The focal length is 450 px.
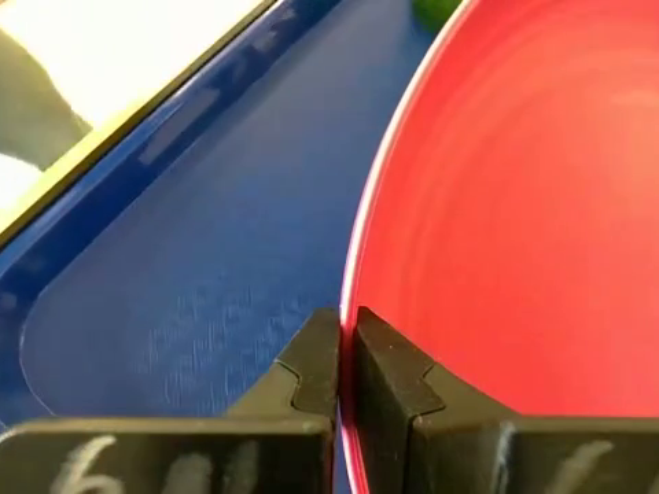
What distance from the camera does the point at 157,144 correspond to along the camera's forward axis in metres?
0.261

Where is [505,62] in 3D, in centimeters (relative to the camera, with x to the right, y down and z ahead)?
(4.8, -5.1, 12.4)

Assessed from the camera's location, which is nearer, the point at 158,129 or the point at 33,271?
the point at 33,271

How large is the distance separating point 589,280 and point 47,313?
0.258 metres

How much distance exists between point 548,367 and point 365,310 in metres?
0.068

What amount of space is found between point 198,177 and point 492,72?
7.67 inches

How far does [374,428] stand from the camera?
78 mm

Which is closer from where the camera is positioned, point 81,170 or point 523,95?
point 523,95

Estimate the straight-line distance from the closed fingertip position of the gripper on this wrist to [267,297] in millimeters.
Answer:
148

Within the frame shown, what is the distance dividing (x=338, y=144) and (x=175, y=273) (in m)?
0.130

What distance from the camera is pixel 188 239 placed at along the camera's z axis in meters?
0.259

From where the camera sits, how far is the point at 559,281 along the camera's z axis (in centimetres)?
13.5

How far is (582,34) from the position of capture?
0.133 m

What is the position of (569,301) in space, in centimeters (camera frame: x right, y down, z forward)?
(7.1, 1.6, 13.6)

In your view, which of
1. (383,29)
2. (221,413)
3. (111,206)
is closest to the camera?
(221,413)

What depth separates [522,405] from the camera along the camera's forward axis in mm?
131

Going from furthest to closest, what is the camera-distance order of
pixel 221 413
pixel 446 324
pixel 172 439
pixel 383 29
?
pixel 383 29
pixel 221 413
pixel 446 324
pixel 172 439

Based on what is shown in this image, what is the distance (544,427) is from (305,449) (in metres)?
0.019

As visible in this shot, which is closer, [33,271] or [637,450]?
[637,450]

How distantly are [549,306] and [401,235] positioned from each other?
0.053m

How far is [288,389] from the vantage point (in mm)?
65

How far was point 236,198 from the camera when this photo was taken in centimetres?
27.0

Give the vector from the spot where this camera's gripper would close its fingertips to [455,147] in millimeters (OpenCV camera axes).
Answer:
(30, -47, 13)

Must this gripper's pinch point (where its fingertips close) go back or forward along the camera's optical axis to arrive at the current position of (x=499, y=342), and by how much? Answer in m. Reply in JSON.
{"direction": "forward", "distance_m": 0.019}

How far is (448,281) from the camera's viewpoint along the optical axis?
12.4cm

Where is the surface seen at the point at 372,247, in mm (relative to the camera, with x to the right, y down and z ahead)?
(11, 0, 112)

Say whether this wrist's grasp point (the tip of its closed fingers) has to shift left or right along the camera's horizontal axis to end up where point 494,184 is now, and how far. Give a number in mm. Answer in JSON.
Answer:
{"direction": "right", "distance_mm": 43}
